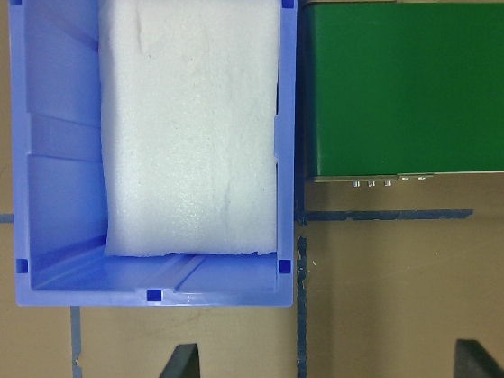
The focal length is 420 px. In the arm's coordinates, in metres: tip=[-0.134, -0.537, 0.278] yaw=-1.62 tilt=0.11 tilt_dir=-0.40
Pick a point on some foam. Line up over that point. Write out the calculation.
Foam: at (189, 53)
Where the gripper would land: (295, 252)
Offset right in the picture ≈ -0.099 m
Offset up in the picture ≈ 0.198 m
Picture right, in the arm's axes = (cos(yaw), sin(yaw)) = (cos(-1.62), sin(-1.62)) = (-0.049, -0.999)
Picture up, in the arm's axes = (-sin(yaw), cos(yaw)) = (0.999, -0.049)
Move = offset right × picture right + offset up × picture up = -0.099 × (-0.049, -0.999) + 0.198 × (0.999, -0.049) = (0.203, 0.089) m
Goal = tip + move = (-0.134, -0.537) + (0.203, 0.089) = (0.069, -0.448) m
Length of the move = √(0.203² + 0.089²) = 0.222 m
Lined up before moving (within 0.02 m)? 0.222 ≥ 0.02, so no
